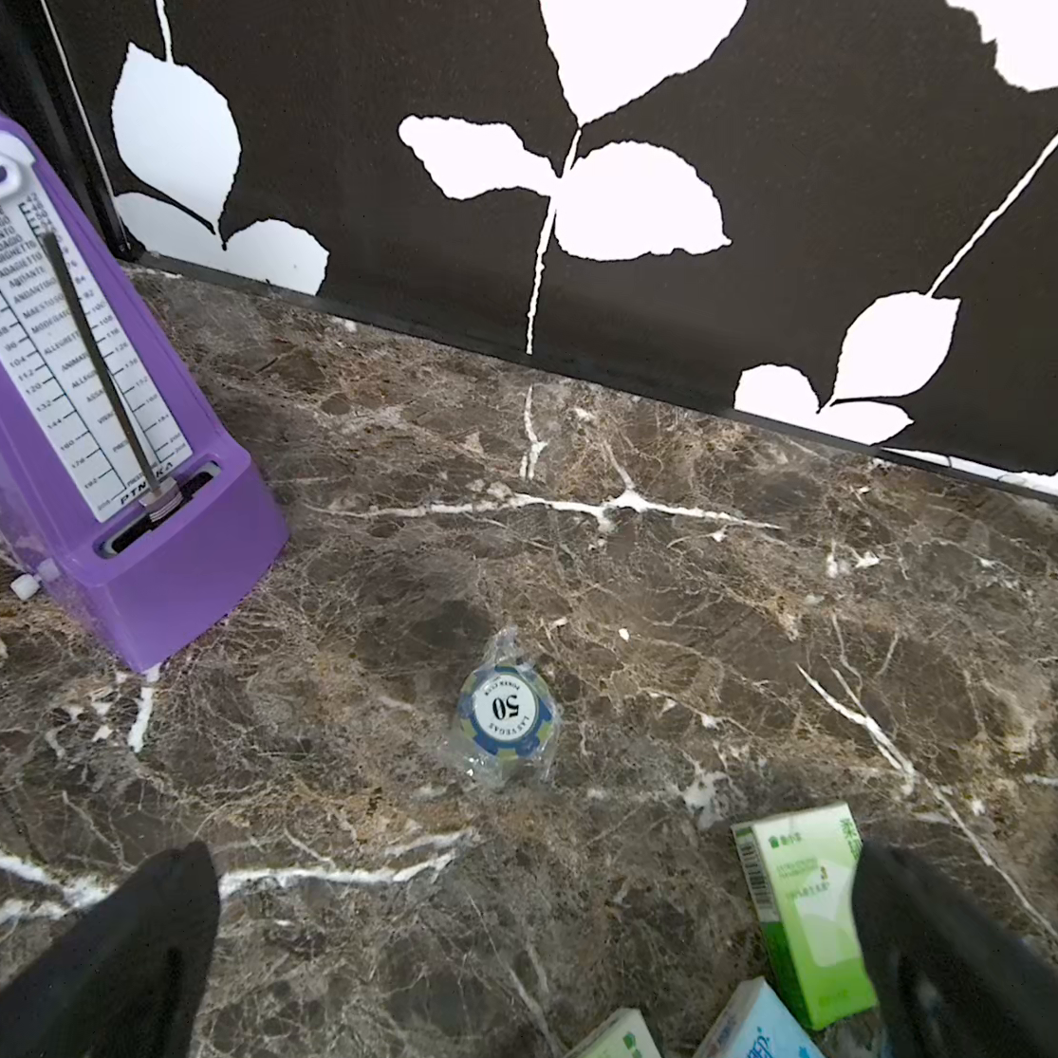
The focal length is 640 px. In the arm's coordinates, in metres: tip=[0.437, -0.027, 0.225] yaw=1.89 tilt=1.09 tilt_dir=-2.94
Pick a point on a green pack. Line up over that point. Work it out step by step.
Green pack: pixel (800, 851)
Where the gripper would land: (436, 950)
Error right in the image ≈ 0.157 m
Error up in the image ≈ 0.035 m
Image right, in the arm's axes = (cos(yaw), sin(yaw)) = (cos(1.89), sin(1.89)) = (-0.314, 0.949)
Image up, in the arm's axes = (-sin(yaw), cos(yaw)) = (-0.949, -0.314)
Move = error right × image right + error up × image up = 0.157 × (-0.314, 0.949) + 0.035 × (-0.949, -0.314) = (-0.083, 0.138) m
New position = tip + move = (0.437, -0.027) + (-0.083, 0.138) = (0.354, 0.111) m
Length of the move = √((-0.083)² + 0.138²) = 0.161 m
Lined up already (within 0.02 m)? 0.161 ≥ 0.02, so no
